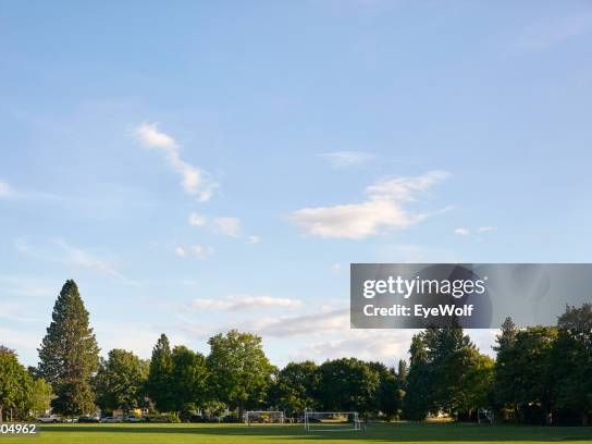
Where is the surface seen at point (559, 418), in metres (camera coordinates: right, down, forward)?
(27.66, 20.59, 72.78)

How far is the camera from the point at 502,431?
5366cm

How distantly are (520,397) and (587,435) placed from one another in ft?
93.3

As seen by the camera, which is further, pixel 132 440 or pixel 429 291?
pixel 429 291

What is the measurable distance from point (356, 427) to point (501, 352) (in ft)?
66.4

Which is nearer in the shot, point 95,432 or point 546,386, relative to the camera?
point 95,432

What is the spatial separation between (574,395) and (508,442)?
25769 mm

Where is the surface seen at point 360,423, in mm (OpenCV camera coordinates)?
(7380, 23024, 78996)

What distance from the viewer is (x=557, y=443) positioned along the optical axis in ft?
118

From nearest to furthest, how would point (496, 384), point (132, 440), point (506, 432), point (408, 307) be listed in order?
point (132, 440) < point (506, 432) < point (408, 307) < point (496, 384)

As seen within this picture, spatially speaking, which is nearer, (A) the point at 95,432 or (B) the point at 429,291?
(A) the point at 95,432

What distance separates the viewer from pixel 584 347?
6496cm

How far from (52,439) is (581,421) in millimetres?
52652

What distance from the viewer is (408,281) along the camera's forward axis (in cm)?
5642

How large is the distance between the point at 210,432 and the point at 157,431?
557 cm

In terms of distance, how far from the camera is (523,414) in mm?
77890

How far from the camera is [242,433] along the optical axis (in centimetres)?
5209

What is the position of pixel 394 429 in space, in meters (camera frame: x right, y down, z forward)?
(9.08, 19.11, 63.88)

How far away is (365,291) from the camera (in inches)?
2205

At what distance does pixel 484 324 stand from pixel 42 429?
4189 cm

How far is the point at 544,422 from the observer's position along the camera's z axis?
241 feet

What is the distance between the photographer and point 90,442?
37288 mm

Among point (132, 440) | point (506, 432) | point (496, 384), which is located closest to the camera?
point (132, 440)
